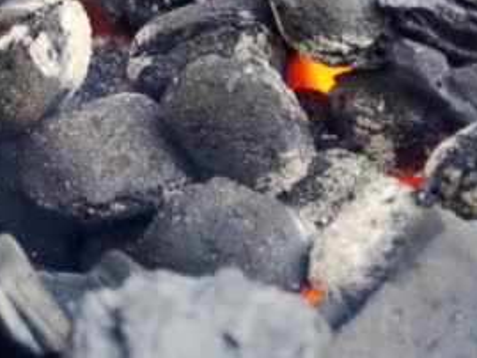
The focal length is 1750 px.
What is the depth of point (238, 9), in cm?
56.5
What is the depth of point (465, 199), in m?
0.499
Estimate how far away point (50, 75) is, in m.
0.533
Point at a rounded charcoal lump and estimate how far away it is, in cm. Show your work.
Position in the image: (101, 160)
Endpoints: (18, 172), (179, 149)
Apparent size = sqrt((179 - 18)^2 + (172 - 149)^2) = 163 px
Actual size: about 4.9 cm
Depth = focal length * actual size / apparent size = 1750 * 4.9 / 163 = 52.6 cm
